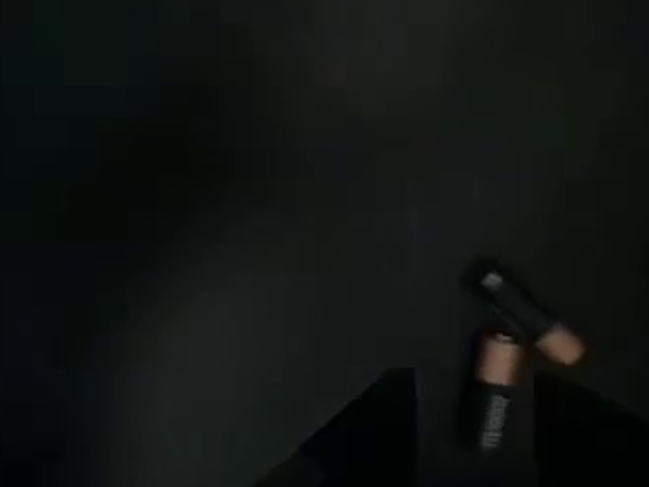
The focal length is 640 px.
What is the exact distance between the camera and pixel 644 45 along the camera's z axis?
0.233 meters

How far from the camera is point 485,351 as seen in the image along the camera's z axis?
0.237 metres

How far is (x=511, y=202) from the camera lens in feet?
0.774

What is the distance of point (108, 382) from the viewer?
0.222 metres

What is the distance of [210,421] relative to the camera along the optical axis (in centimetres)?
23.1

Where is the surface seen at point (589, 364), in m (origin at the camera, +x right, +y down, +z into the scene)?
(0.114, 0.052, 0.258)

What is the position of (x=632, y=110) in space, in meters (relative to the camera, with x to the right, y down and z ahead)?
(0.120, -0.052, 0.237)

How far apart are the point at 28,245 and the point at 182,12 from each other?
85mm

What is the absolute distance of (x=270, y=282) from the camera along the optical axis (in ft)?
0.738

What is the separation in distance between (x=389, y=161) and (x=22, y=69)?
0.374 ft

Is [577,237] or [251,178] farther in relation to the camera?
[577,237]

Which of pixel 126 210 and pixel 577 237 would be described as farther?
pixel 577 237

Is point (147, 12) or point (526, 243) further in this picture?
point (526, 243)

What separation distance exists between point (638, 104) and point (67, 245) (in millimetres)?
211

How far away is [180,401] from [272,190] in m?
0.081

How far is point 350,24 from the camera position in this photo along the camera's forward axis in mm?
212

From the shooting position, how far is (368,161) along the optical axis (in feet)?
0.730

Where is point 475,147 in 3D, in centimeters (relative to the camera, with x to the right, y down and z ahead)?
(5.6, -3.5, 22.9)

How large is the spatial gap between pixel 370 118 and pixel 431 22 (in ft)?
0.125

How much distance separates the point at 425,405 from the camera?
247mm

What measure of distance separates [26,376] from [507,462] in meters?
0.186
